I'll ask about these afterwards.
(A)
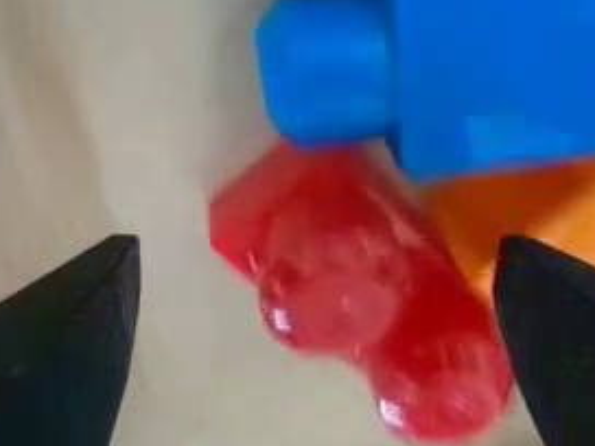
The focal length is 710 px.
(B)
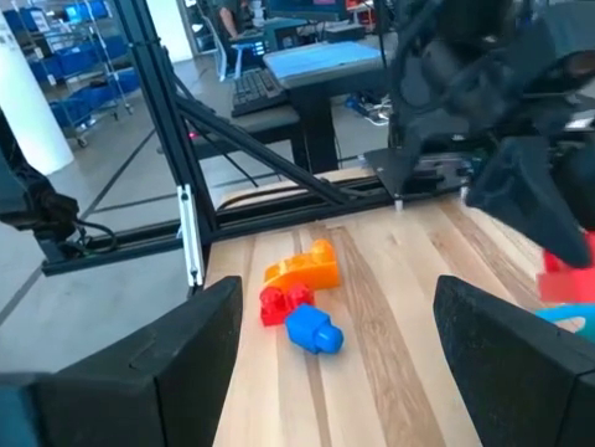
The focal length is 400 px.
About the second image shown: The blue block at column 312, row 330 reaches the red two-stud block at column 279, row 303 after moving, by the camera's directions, 3.7 cm left, 1.9 cm up and 4.8 cm forward.
